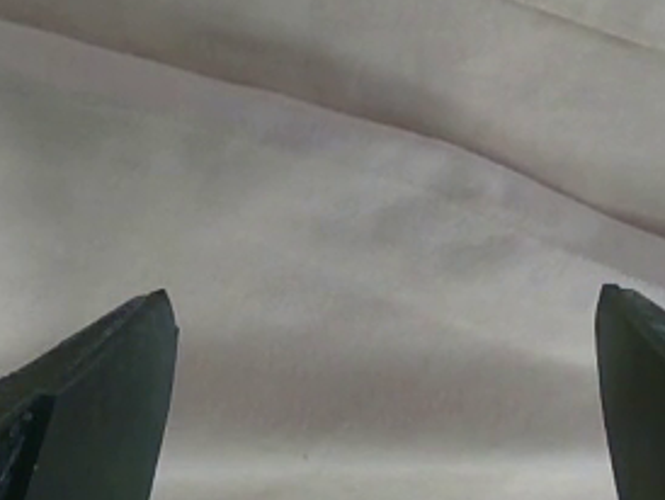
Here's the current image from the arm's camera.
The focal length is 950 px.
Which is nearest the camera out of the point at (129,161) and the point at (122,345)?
the point at (122,345)
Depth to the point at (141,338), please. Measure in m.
0.133 meters
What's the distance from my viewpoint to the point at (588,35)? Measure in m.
0.185 meters
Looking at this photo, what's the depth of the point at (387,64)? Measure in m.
0.180 meters
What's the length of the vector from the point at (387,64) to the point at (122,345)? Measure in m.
0.082 meters
